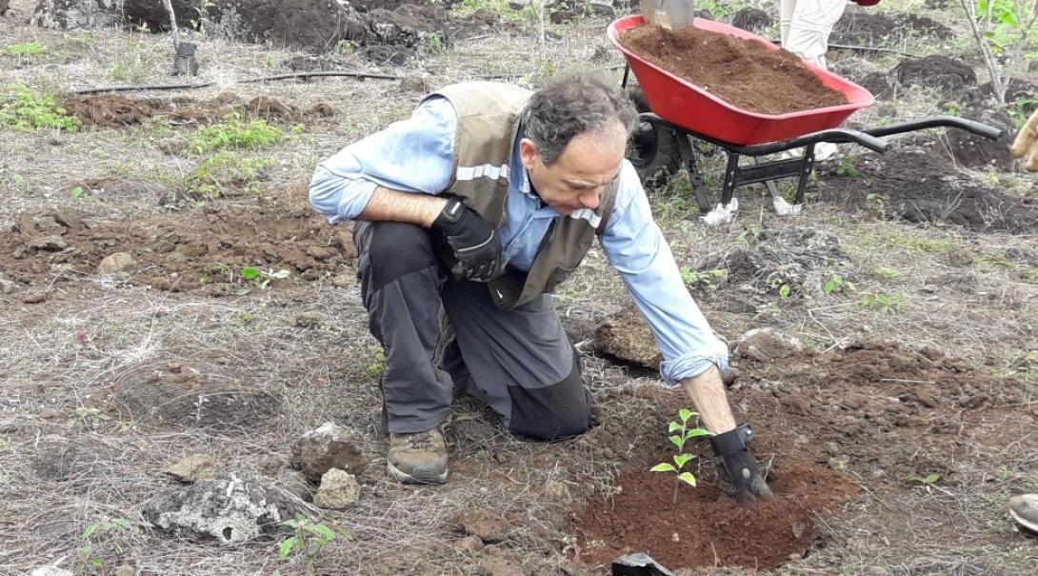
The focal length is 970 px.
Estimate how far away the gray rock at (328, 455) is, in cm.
285.4
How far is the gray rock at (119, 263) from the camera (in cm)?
425.4
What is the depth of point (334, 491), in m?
2.768
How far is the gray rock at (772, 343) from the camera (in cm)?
377.1
